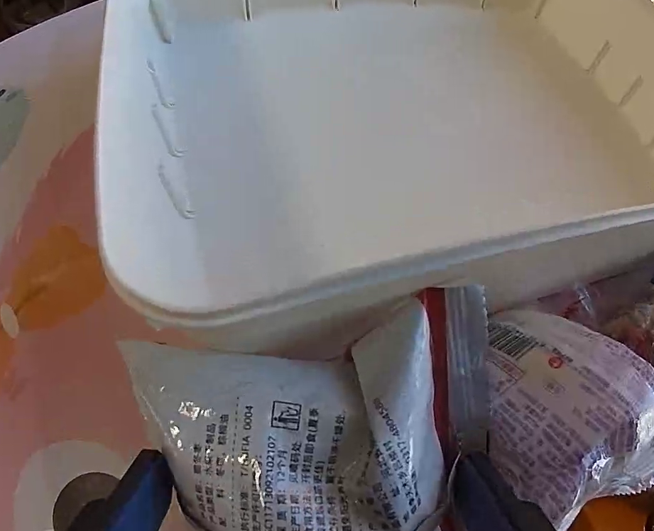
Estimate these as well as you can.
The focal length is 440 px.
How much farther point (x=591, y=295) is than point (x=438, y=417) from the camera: 7.1 cm.
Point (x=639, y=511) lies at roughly 12.3 cm from the camera.
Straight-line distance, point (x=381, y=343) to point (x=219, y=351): 3.9 cm.
